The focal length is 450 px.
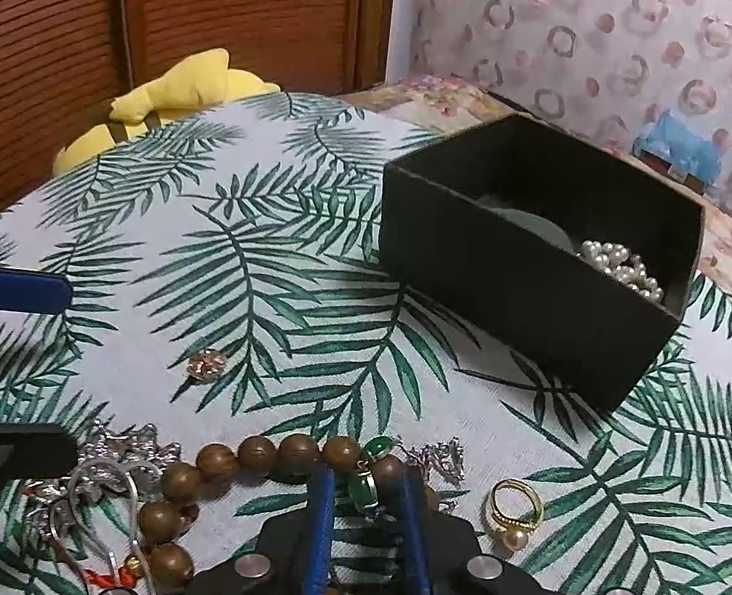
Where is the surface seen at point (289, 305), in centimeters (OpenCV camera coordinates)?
(-3.4, 0.3, 19.6)

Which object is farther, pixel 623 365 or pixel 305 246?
pixel 305 246

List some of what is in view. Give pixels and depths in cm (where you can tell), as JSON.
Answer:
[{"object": "green ring", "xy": [368, 495]}, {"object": "gold pearl ring", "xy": [512, 510]}, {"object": "black box", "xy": [516, 288], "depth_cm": 16.5}, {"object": "wooden bead bracelet", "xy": [261, 455]}]

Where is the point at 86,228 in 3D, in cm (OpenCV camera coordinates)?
(-17.8, -5.2, 24.7)

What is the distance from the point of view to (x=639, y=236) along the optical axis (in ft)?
0.737

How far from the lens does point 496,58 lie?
1843 mm

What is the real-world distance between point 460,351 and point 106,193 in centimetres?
26.4

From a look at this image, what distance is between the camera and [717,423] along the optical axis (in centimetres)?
15.6

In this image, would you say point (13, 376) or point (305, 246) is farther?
point (305, 246)

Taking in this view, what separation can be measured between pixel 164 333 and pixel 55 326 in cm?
6.5

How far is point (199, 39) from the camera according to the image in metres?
0.847

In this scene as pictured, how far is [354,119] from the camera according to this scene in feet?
1.214

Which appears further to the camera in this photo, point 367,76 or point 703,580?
point 367,76

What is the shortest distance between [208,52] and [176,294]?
2.056ft

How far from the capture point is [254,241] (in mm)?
231

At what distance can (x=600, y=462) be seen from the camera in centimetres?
14.4

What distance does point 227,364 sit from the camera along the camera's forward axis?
0.561ft

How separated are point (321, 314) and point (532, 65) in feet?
6.746
